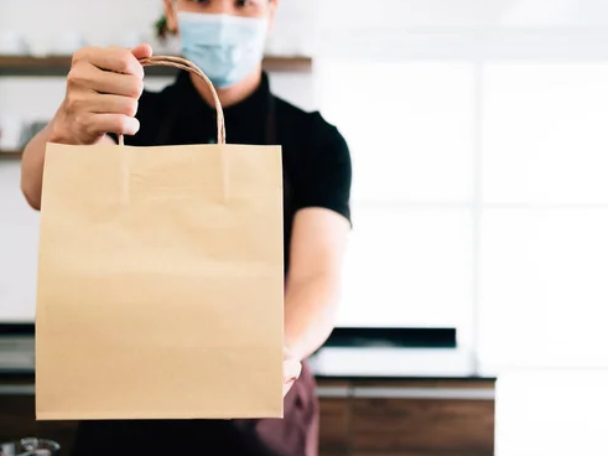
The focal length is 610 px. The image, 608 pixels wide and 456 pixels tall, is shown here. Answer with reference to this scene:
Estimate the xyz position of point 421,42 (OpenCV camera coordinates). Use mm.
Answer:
(557, -877, 2900)

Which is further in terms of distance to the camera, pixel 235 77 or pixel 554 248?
pixel 554 248

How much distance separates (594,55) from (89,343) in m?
2.99

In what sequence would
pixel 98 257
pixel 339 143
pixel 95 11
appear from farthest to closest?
1. pixel 95 11
2. pixel 339 143
3. pixel 98 257

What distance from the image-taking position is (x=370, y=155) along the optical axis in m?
2.95

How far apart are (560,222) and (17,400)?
8.30 ft

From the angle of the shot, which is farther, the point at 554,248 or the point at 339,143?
the point at 554,248

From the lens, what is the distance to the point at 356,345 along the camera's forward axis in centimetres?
266

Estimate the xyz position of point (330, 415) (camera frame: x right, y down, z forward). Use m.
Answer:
(0.09, 0.62, 2.01)

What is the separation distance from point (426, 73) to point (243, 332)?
257 centimetres

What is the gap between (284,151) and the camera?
1.40 meters

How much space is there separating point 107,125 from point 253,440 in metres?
0.78

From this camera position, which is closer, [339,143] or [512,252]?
[339,143]

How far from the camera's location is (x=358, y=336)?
271 cm

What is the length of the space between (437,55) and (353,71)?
41 centimetres

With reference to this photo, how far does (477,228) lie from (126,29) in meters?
1.86

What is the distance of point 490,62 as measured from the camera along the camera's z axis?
2.96 m

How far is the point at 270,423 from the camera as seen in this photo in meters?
1.24

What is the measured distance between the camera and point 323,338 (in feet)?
3.56

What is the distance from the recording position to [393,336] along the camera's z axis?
2.72 meters

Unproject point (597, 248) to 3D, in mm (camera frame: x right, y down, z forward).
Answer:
(1476, 103, 3071)

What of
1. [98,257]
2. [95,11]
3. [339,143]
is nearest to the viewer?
[98,257]

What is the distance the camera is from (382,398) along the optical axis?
2.01 m
